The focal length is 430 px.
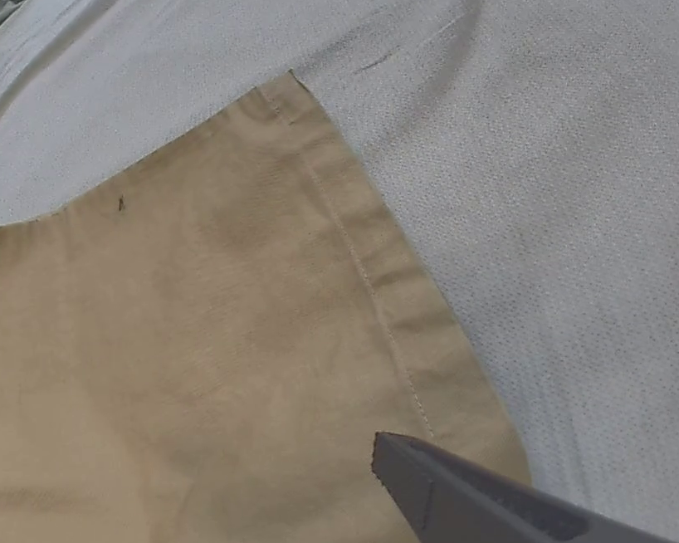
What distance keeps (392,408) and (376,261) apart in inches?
2.25

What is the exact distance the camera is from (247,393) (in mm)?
175

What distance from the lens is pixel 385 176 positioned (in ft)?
0.649

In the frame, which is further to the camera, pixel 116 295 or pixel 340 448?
pixel 116 295

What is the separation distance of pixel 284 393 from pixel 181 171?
0.143m

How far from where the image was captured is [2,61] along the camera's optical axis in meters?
0.600

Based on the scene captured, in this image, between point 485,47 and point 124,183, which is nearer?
point 485,47

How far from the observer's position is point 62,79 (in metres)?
0.398

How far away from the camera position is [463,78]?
0.203m

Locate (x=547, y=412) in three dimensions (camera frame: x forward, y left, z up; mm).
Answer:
(141, -69, -45)

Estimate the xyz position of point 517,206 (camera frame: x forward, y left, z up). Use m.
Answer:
(0.171, -0.070, 0.024)

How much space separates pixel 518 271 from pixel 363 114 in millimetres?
108

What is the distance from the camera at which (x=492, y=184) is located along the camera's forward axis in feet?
0.584

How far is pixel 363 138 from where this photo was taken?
210 mm

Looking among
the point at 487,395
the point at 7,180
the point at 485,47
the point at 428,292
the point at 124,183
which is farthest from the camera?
the point at 7,180

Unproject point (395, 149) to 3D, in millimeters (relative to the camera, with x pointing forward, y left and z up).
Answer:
(202, -28, 55)

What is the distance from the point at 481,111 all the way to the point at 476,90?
0.044 feet

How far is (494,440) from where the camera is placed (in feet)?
0.464

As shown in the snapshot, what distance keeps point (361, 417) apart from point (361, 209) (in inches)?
3.37

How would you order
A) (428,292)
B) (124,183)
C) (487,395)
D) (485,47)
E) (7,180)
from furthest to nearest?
1. (7,180)
2. (124,183)
3. (485,47)
4. (428,292)
5. (487,395)

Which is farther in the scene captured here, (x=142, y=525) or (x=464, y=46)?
(x=464, y=46)

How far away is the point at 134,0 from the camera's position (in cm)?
41.6
